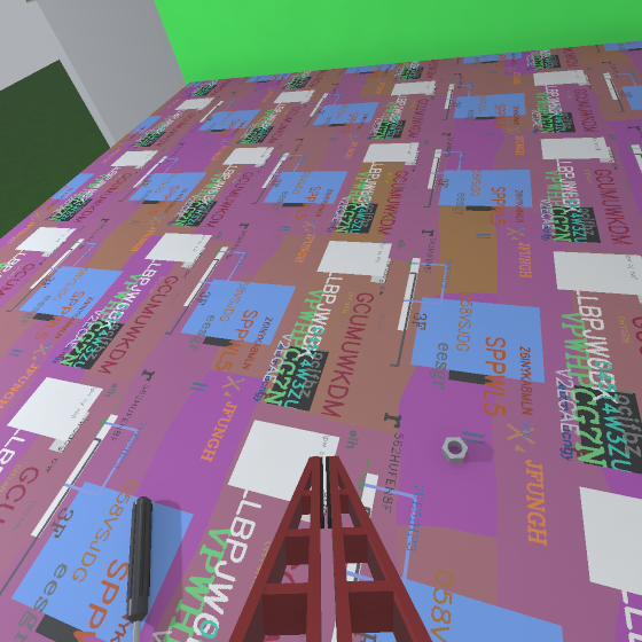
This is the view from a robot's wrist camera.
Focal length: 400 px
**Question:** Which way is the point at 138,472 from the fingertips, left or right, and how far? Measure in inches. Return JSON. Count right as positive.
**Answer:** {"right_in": -4.8}

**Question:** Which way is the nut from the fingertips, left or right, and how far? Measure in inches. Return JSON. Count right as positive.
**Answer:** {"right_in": 3.1}

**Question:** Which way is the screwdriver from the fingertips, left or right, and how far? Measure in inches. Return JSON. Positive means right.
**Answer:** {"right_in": -3.9}

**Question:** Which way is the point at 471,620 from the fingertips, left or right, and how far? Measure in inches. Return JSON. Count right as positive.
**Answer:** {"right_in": 2.8}

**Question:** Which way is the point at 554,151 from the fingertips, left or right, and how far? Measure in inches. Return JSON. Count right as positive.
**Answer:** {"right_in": 10.0}

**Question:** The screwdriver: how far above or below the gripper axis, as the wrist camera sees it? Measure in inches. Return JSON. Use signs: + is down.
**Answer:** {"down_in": 3.8}

